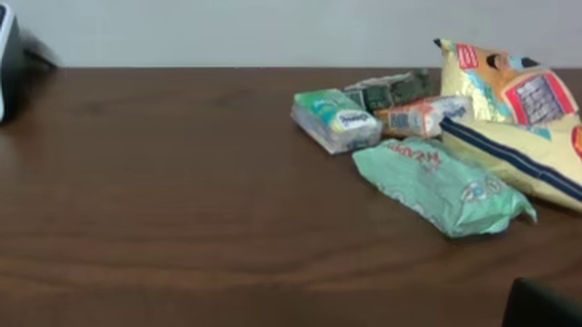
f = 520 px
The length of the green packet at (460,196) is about 10.2 centimeters.
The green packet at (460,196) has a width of 4.6 centimeters.
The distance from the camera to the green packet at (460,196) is 34.6 centimeters.
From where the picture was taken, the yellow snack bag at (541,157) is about 35.8 centimeters away.
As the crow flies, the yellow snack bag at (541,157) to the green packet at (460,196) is 6.9 centimeters.
